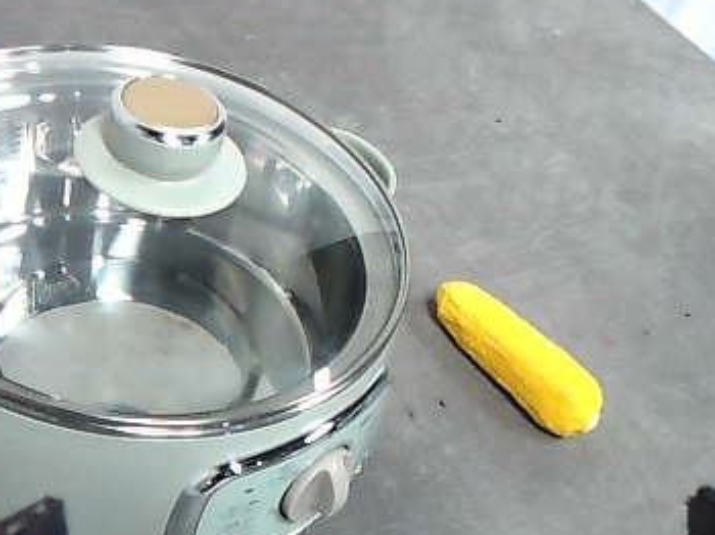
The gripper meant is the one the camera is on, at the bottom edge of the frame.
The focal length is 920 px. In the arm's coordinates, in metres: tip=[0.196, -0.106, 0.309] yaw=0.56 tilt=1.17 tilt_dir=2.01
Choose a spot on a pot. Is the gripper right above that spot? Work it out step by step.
Pot: at (115, 295)
Where the gripper would land: below the picture
Offset right in the picture: about -0.076 m
Offset up in the picture: about 0.311 m
Picture right, in the arm's axes = (cos(yaw), sin(yaw)) = (cos(0.56), sin(0.56)) = (0.847, 0.531)
Picture up, in the arm's axes = (-sin(yaw), cos(yaw)) = (-0.531, 0.847)
Move = offset right * picture right + offset up * picture up = -0.076 * (0.847, 0.531) + 0.311 * (-0.531, 0.847) = (-0.230, 0.223) m
Goal = tip + move = (0.196, -0.106) + (-0.230, 0.223) = (-0.034, 0.117) m
Length of the move = sqrt((-0.230)^2 + 0.223^2) = 0.320 m
Lined up (within 0.02 m)? 0.320 >= 0.02, so no
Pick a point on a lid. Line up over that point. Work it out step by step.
Lid: at (107, 233)
Where the gripper would land: below the picture
Offset right in the picture: about -0.085 m
Offset up in the picture: about 0.313 m
Picture right, in the arm's axes = (cos(yaw), sin(yaw)) = (cos(0.56), sin(0.56)) = (0.847, 0.531)
Picture up, in the arm's axes = (-sin(yaw), cos(yaw)) = (-0.531, 0.847)
Move = offset right * picture right + offset up * picture up = -0.085 * (0.847, 0.531) + 0.313 * (-0.531, 0.847) = (-0.238, 0.220) m
Goal = tip + move = (0.196, -0.106) + (-0.238, 0.220) = (-0.042, 0.114) m
Length of the move = sqrt((-0.238)^2 + 0.220^2) = 0.324 m
Lined up before the move (within 0.02 m)? 0.324 >= 0.02, so no
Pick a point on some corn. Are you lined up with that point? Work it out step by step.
Corn: at (542, 376)
Where the gripper would land: below the picture
Offset right in the picture: about 0.180 m
Offset up in the picture: about 0.314 m
Picture right, in the arm's axes = (cos(yaw), sin(yaw)) = (cos(0.56), sin(0.56)) = (0.847, 0.531)
Picture up, in the arm's axes = (-sin(yaw), cos(yaw)) = (-0.531, 0.847)
Move = offset right * picture right + offset up * picture up = 0.180 * (0.847, 0.531) + 0.314 * (-0.531, 0.847) = (-0.014, 0.362) m
Goal = tip + move = (0.196, -0.106) + (-0.014, 0.362) = (0.182, 0.256) m
Length of the move = sqrt((-0.014)^2 + 0.362^2) = 0.362 m
Lined up (within 0.02 m)? 0.362 >= 0.02, so no
